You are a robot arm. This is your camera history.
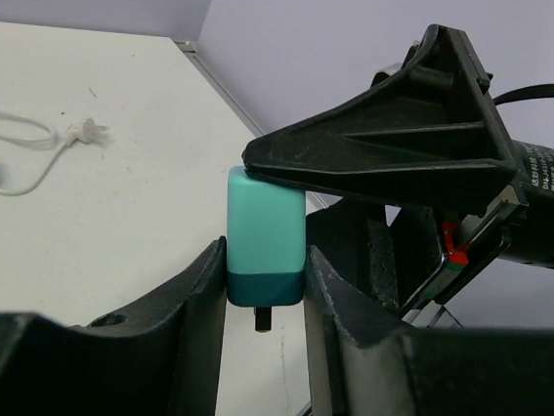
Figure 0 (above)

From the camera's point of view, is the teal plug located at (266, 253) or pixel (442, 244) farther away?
pixel (442, 244)

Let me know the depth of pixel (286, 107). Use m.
0.750 metres

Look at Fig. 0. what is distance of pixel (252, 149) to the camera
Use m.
0.120 metres

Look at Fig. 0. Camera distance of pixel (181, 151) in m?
0.596 metres

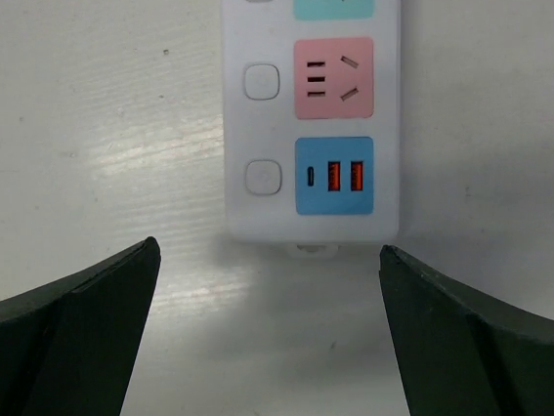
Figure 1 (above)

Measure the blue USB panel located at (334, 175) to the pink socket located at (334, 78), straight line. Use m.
0.042 metres

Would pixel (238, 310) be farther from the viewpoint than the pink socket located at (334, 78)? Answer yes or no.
yes

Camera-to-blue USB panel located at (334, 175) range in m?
0.169 metres

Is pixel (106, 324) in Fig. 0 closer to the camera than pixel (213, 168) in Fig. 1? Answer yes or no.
yes

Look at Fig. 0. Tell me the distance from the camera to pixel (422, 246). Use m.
0.161 metres

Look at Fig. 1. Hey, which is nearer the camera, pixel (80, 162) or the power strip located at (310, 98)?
the power strip located at (310, 98)

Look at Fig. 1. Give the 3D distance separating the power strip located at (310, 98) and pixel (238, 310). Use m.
0.118 metres

